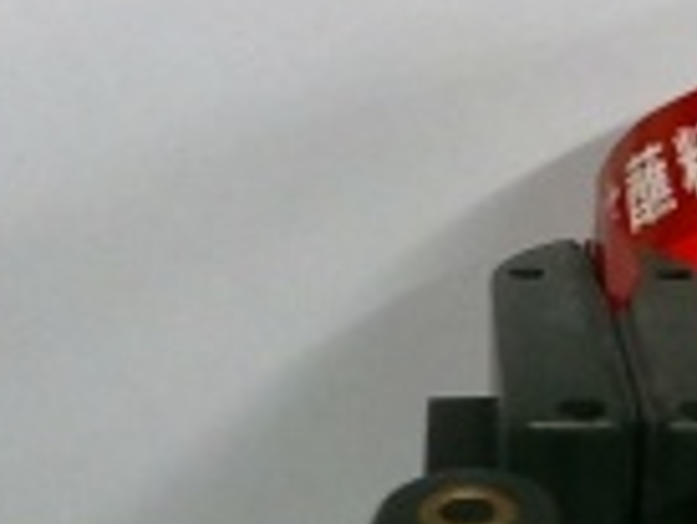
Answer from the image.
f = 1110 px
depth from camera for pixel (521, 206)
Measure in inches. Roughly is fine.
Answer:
5 inches
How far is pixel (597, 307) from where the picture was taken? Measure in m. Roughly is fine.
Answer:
0.10 metres
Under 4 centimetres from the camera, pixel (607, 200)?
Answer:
Nope
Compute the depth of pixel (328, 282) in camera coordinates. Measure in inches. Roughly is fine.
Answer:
5 inches
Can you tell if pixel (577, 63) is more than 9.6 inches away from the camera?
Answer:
Nope
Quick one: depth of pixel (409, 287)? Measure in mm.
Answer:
117 millimetres
